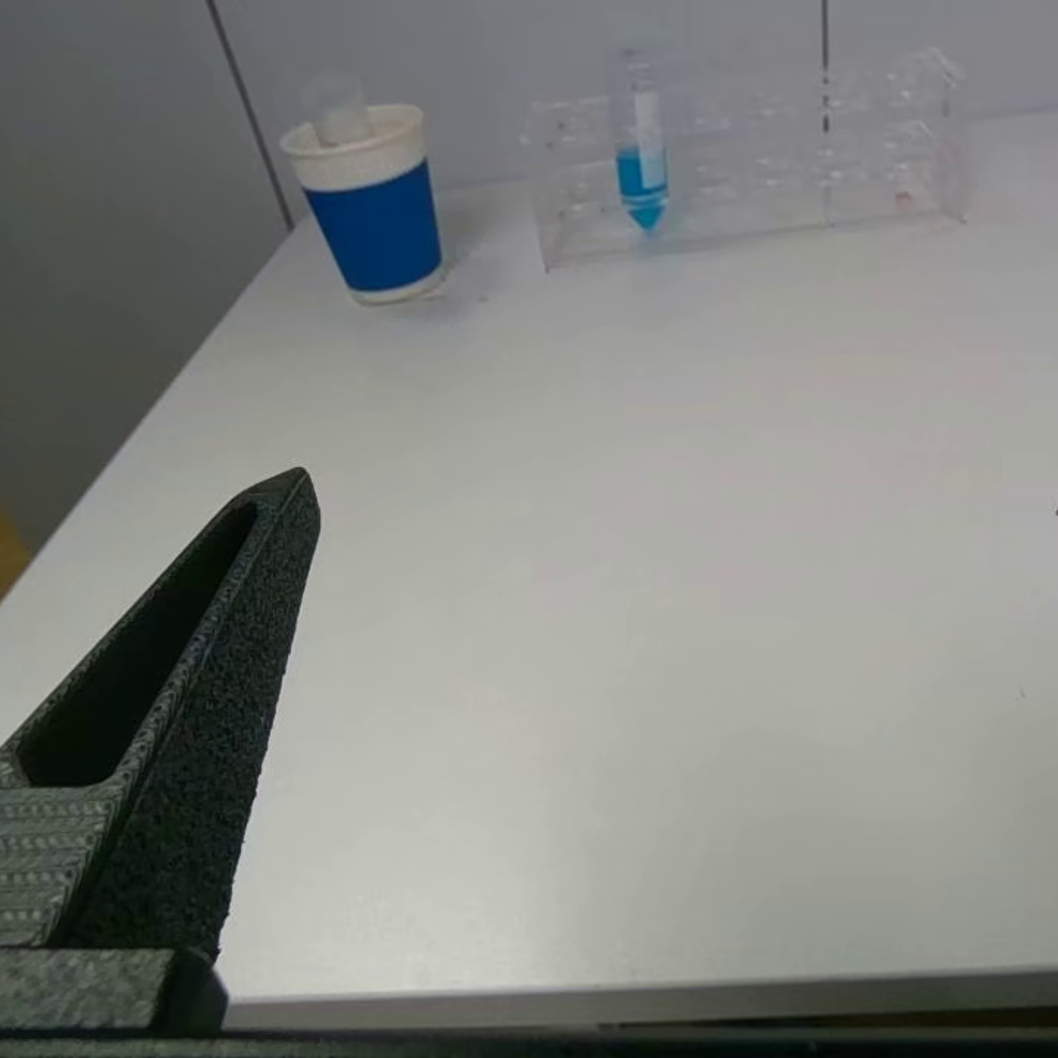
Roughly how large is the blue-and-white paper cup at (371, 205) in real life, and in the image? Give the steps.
Real span ~ 9.0 cm
Edge pixels: (355, 142), (397, 300)
Span in pixels = sqrt((397 - 355)**2 + (300 - 142)**2) = 163 px
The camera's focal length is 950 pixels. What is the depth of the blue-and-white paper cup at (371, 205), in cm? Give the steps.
Distance = focal length * real span / span in pixels = 950 * 9.0 / 163 = 52.5 cm
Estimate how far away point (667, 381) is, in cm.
43.2
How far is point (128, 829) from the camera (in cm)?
7.3
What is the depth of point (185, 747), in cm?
8.3
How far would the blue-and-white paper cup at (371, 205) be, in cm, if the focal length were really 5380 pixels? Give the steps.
Distance = focal length * real span / span in pixels = 5380 * 9.0 / 163 = 297.1 cm
